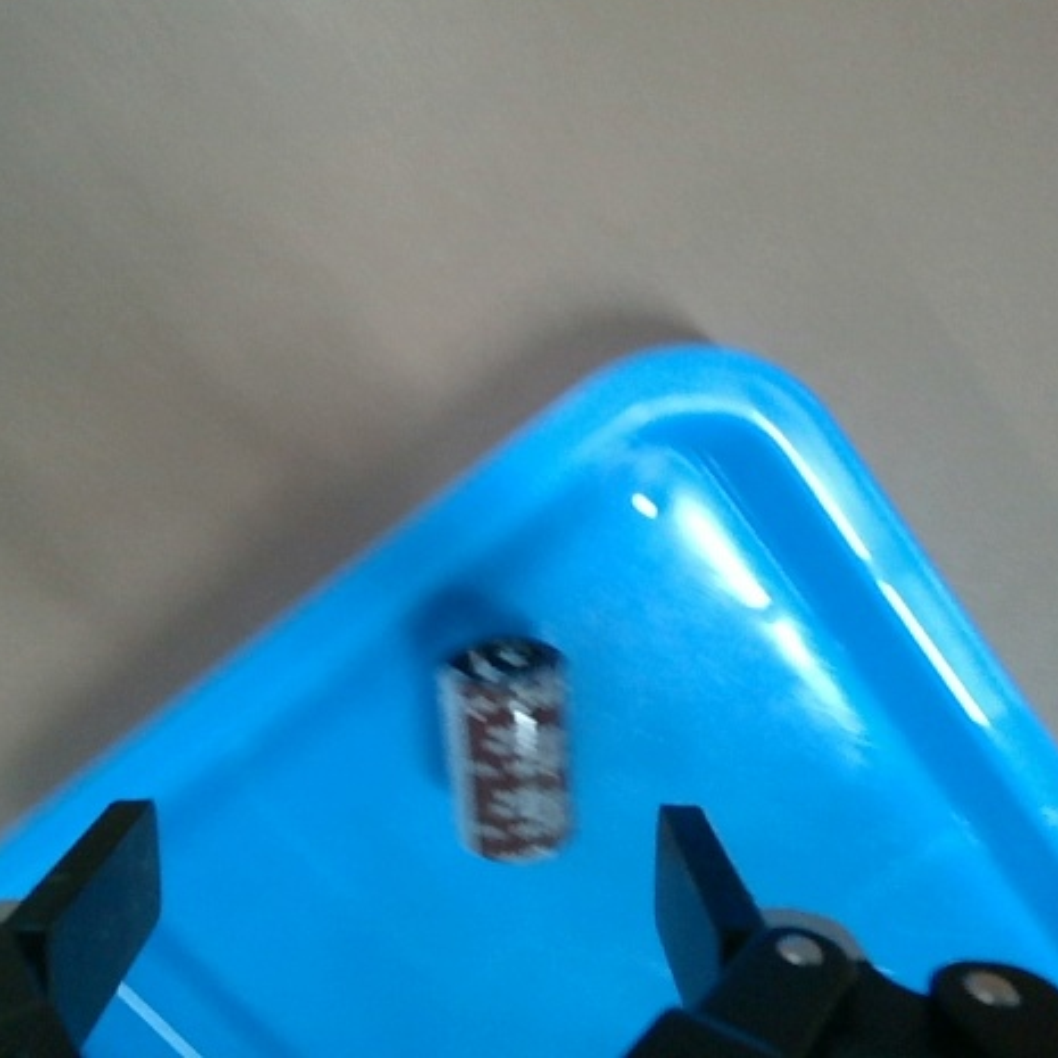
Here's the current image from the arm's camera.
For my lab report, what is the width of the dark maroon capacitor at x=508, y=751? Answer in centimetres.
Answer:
2.9 centimetres
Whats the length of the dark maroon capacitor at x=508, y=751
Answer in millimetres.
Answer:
52 millimetres
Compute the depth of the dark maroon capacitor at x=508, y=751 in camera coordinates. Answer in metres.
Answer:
0.202 metres
